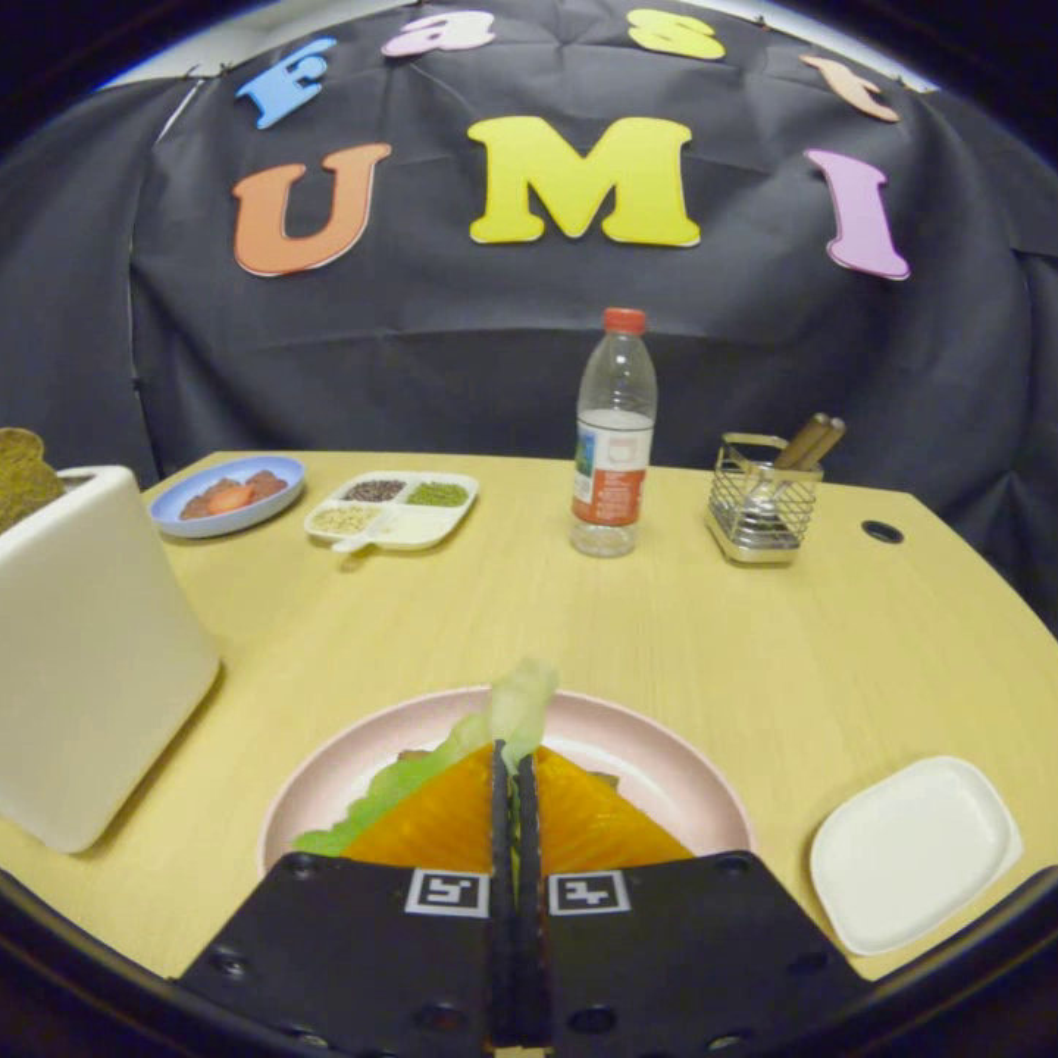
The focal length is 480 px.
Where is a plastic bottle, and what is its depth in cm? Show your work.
Location: (616, 406)
Opposite edges: (578, 429), (652, 435)
Size in the image = √((652 - 578)² + (435 - 429)²) = 74 px
Actual size ≈ 5.9 cm
Depth = focal length × actual size / size in the image = 480 × 5.9 / 74 = 38.3 cm
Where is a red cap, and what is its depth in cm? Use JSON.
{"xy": [623, 321], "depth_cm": 32.1}
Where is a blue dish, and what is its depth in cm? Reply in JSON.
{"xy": [166, 509], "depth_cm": 45.7}
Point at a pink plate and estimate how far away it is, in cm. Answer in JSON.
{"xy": [604, 736], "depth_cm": 21.8}
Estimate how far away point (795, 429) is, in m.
0.68
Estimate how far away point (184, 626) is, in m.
0.22
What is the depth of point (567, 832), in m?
0.09
